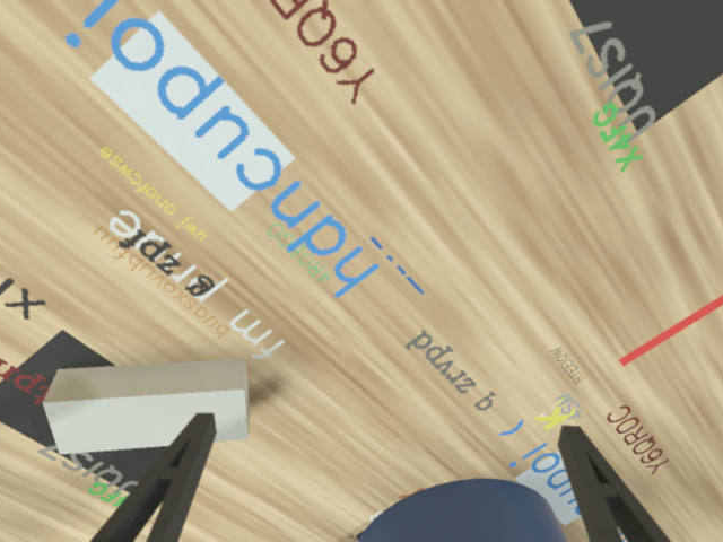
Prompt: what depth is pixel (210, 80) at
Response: About 140 millimetres.

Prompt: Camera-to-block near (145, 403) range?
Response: About 170 millimetres.

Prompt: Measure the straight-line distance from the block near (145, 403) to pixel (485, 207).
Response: About 114 millimetres.

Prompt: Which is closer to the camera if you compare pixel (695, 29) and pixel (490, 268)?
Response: Pixel (695, 29).

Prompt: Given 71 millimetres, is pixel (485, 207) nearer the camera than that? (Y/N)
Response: N.

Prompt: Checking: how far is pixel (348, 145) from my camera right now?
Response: About 153 millimetres.

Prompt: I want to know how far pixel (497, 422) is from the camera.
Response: About 216 millimetres.

